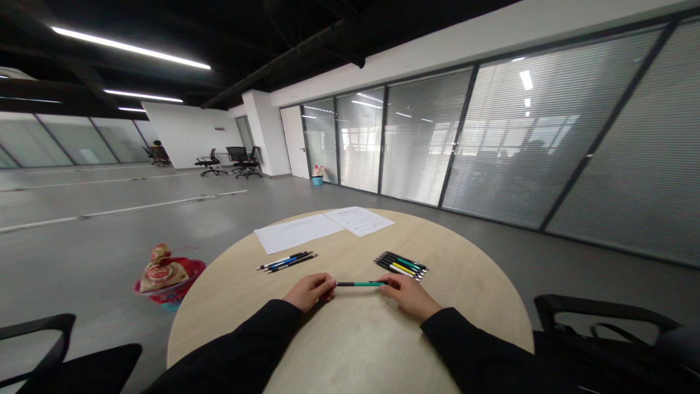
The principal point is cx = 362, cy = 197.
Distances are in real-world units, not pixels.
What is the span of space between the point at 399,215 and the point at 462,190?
2.392 m

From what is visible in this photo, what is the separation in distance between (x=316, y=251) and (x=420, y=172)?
21.980ft

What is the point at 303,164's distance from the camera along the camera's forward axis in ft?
16.630

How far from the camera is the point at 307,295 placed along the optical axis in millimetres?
358

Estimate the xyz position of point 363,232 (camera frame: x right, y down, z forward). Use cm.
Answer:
(0.3, 18.6, 70.3)

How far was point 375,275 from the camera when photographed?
459mm

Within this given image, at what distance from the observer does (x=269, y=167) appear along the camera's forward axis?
5628 millimetres

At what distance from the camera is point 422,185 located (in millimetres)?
5496

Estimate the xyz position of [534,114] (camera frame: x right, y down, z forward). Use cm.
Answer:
(590.9, -380.2, 600.6)

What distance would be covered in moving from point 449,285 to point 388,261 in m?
0.174

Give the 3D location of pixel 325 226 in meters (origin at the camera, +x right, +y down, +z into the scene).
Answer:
(-0.157, 0.160, 0.748)

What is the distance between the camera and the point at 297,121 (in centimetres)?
447.1

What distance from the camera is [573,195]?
1.772 m

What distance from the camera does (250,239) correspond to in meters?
0.630

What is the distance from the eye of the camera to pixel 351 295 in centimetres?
41.7
